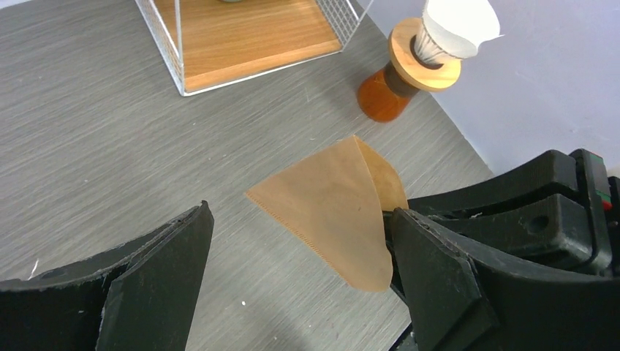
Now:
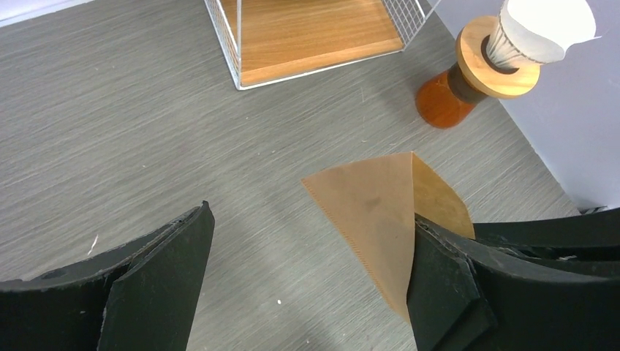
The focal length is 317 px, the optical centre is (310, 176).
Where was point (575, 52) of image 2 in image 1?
[486, 48]
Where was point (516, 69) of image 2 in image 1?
[441, 64]
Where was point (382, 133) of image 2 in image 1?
[328, 130]
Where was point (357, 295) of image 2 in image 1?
[319, 286]
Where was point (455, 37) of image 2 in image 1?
[387, 37]
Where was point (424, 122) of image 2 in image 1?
[367, 117]
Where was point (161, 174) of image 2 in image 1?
[107, 187]
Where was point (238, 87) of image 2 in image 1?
[182, 93]
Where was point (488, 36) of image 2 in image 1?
[414, 35]
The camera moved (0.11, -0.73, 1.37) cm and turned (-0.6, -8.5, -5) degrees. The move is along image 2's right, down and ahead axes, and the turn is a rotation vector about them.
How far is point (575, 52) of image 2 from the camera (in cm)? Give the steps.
Match in image 1: (486, 48)
Lens distortion: small
Corrected for the turn = (486, 48) rotated by (0.6, 8.5, 5) degrees = (567, 50)
Parallax in x = 567 - 575 = -8 px, too small to triangulate
Depth ≈ 48.7 cm
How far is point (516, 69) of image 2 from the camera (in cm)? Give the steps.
Match in image 1: (441, 64)
Lens distortion: small
Corrected for the turn = (441, 64) rotated by (0.6, 8.5, 5) degrees = (511, 66)
Parallax in x = 511 - 516 = -5 px, too small to triangulate
Depth ≈ 41.1 cm
